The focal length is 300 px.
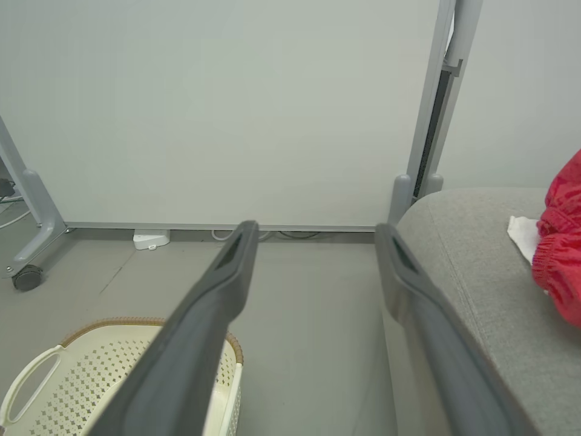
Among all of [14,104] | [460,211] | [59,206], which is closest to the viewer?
[460,211]

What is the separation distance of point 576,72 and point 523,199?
15.91 inches

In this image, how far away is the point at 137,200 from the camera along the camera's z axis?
0.812m

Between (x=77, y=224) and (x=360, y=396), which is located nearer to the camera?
(x=360, y=396)

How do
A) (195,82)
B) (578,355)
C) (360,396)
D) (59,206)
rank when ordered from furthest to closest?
(59,206)
(195,82)
(360,396)
(578,355)

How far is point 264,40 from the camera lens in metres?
0.569

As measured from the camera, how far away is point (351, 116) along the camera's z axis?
638mm

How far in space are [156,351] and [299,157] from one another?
0.667 metres

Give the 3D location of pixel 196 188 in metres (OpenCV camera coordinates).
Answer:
(-0.241, -0.075, 0.778)

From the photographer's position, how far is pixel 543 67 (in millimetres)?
538

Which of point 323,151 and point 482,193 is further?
point 323,151

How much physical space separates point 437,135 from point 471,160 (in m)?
0.115

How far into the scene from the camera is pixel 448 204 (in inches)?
16.24

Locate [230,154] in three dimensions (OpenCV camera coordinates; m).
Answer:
(-0.142, -0.150, 0.715)

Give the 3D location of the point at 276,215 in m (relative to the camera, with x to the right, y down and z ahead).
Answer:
(-0.040, -0.006, 0.810)

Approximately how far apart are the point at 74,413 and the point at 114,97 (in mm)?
600

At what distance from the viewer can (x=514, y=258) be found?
295mm

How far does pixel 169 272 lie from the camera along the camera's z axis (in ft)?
2.656

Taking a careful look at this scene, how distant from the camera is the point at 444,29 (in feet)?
1.726

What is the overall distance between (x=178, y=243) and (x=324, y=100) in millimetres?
591

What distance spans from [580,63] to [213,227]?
93.6cm

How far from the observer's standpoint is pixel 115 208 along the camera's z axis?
0.835 metres

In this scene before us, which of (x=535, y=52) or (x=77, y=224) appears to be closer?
(x=535, y=52)
